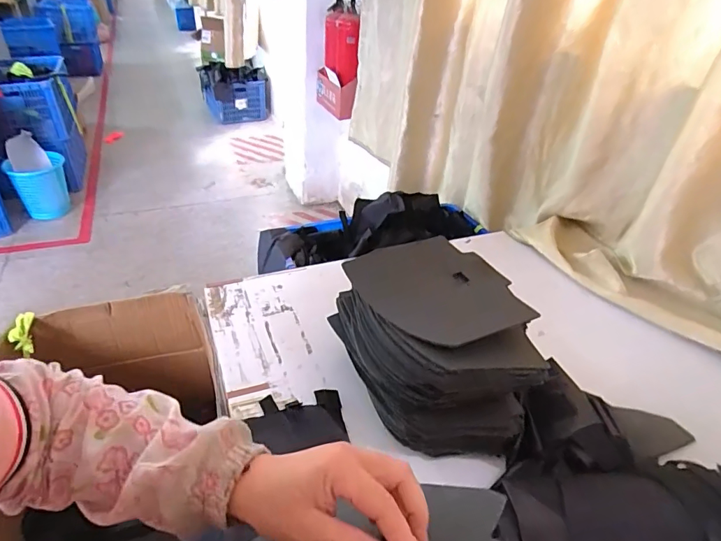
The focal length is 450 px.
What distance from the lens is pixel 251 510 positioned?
299 mm

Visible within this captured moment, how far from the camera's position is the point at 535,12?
1046 millimetres

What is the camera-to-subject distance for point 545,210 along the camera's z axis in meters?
1.09

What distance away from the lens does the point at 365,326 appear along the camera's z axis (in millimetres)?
615

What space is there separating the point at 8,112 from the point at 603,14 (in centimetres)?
239.9

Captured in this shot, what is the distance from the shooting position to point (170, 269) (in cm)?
198.7

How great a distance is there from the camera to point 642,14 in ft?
2.75

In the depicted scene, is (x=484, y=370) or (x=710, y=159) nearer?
(x=484, y=370)

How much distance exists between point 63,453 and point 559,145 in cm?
113.4

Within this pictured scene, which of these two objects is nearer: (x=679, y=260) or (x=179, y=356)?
(x=679, y=260)

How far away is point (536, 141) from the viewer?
3.830 feet

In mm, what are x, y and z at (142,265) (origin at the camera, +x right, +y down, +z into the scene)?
(-1020, -21, 2043)

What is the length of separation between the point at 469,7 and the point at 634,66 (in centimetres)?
60.8

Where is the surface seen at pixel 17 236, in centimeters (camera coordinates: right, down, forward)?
(-163.9, -16.1, 204.9)

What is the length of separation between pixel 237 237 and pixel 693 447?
1.86 metres

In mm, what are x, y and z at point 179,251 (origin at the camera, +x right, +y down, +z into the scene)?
(-869, -88, 2106)

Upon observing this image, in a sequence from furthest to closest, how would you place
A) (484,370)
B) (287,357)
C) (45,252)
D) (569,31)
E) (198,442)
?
(45,252) > (569,31) > (287,357) > (484,370) > (198,442)

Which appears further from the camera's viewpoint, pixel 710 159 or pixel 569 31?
pixel 569 31

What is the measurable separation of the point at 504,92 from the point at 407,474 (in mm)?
1093

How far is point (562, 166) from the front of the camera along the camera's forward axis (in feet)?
3.47

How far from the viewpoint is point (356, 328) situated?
0.63 m

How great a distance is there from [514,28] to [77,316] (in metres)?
1.18

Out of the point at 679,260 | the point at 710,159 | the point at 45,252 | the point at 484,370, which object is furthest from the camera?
the point at 45,252
